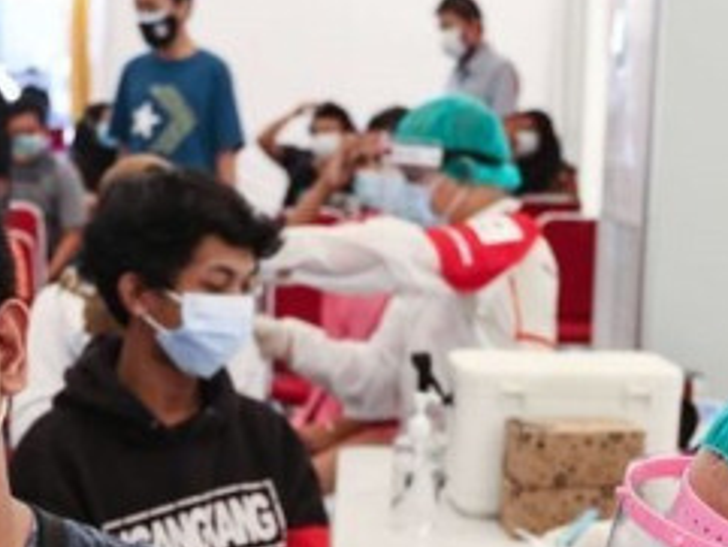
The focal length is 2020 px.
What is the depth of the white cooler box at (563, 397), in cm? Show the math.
Endpoints: (446, 433), (679, 433)
Real span: about 36.0 cm
Apparent span = 679 - 446 = 233 px
Distance from the camera = focal length * real span / apparent span = 2020 * 36.0 / 233 = 312.1 cm
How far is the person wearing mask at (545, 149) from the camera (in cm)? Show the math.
Endpoints: (533, 108), (551, 197)
Real span: about 34.7 cm
Apparent span = sqrt((551 - 533)^2 + (197 - 108)^2) = 91 px
Distance from the camera = focal length * real span / apparent span = 2020 * 34.7 / 91 = 770.3 cm
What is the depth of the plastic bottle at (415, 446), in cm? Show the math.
Endpoints: (426, 353), (414, 538)
Real span: about 29.8 cm
Apparent span = sqrt((426 - 414)^2 + (538 - 353)^2) = 185 px
Distance from the camera = focal length * real span / apparent span = 2020 * 29.8 / 185 = 325.4 cm
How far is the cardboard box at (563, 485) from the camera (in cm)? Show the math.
Endpoints: (502, 453), (645, 453)
Real span: about 21.6 cm
Apparent span = 645 - 502 = 143 px
Distance from the camera = focal length * real span / apparent span = 2020 * 21.6 / 143 = 305.1 cm
